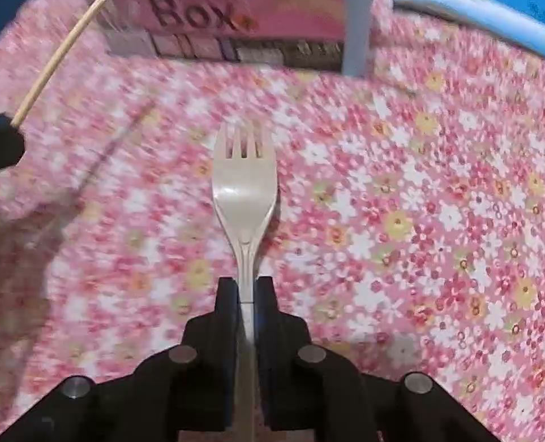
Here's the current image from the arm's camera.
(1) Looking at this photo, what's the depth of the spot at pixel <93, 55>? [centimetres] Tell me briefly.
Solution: 21.3 centimeters, roughly.
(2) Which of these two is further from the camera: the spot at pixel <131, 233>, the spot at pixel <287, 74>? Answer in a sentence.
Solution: The spot at pixel <287, 74> sits farther back.
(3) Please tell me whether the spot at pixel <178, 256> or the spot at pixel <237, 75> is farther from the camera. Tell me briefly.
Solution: The spot at pixel <237, 75>.
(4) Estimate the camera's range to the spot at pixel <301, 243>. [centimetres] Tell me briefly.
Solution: Looks like 14.7 centimeters.
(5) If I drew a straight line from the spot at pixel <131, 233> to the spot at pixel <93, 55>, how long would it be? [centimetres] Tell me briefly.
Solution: 15.6 centimeters
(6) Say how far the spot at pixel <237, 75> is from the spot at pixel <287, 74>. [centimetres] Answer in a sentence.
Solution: It comes to 2.9 centimeters.
